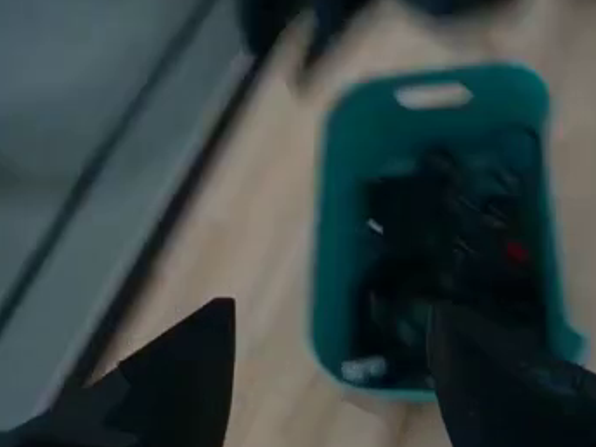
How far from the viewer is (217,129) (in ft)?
2.232

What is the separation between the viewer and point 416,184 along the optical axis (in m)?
0.551

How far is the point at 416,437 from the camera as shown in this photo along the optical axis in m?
0.469

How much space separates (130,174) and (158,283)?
1373 mm

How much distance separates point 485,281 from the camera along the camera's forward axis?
18.73 inches

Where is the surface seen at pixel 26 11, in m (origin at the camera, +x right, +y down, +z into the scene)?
(-1.234, -0.964, 2.531)

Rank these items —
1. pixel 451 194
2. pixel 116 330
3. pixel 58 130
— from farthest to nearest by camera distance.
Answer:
pixel 58 130, pixel 116 330, pixel 451 194

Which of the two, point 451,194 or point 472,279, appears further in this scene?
point 451,194

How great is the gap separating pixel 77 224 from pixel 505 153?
5.353 feet

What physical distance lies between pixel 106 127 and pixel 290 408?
5.779 feet

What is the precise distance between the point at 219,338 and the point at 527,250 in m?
0.453

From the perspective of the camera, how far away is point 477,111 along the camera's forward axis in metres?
0.513

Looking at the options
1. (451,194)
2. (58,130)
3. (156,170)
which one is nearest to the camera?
(451,194)

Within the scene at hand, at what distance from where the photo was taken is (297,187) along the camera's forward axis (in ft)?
2.026

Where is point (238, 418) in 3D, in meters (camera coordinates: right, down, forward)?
(-0.056, 0.182, 0.518)

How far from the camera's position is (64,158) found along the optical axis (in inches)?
79.76

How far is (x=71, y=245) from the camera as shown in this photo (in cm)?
183.4

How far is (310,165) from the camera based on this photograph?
0.626m

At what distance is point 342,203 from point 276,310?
129 millimetres

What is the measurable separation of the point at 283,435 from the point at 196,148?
343 millimetres

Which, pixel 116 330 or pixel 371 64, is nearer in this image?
pixel 116 330

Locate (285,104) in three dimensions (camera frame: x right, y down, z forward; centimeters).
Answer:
(-1.6, -14.2, 67.7)

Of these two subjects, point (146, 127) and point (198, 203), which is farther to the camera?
point (146, 127)
